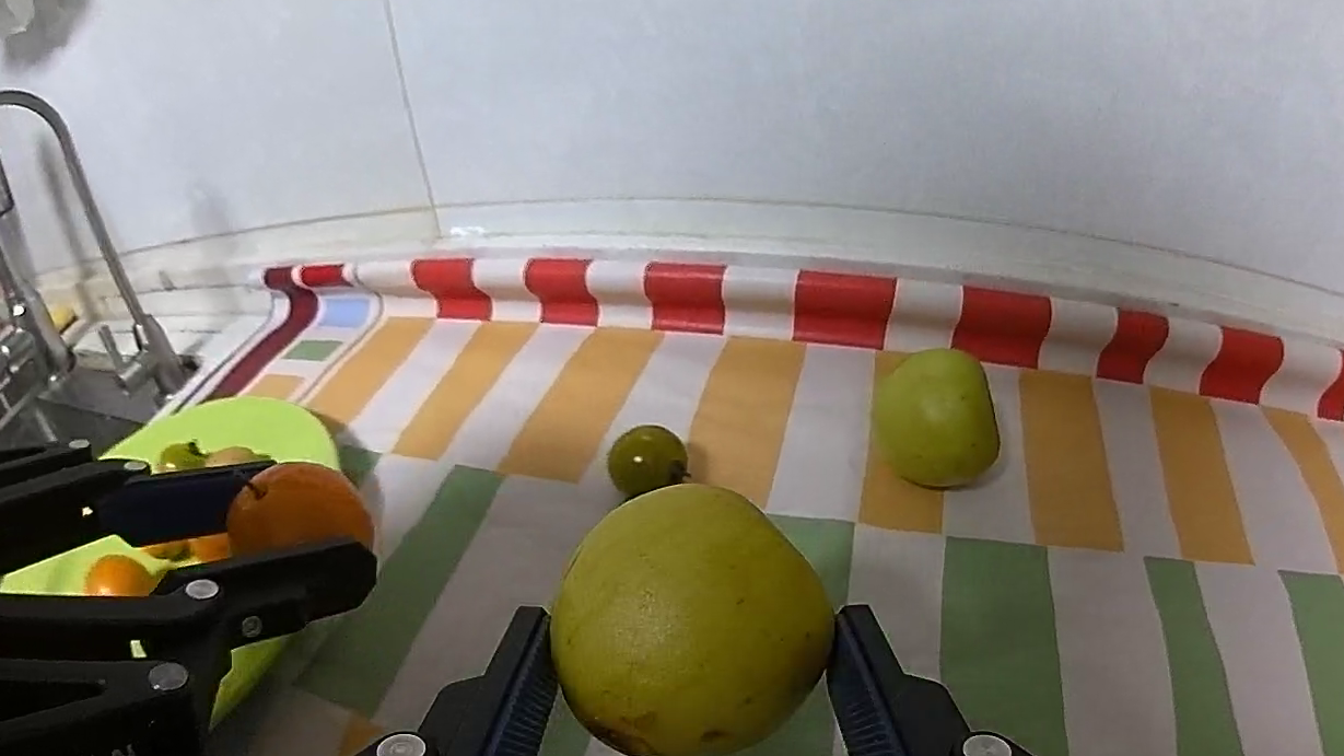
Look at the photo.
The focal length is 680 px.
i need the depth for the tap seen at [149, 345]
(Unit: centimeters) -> 35.3 cm
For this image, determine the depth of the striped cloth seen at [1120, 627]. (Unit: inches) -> 7.2 in
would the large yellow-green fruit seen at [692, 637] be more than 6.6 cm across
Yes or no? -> no
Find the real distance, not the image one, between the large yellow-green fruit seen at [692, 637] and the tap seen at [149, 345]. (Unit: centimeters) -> 46.4 cm
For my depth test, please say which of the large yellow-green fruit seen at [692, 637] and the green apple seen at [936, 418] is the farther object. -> the green apple
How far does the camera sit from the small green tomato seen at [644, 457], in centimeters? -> 23.6 cm
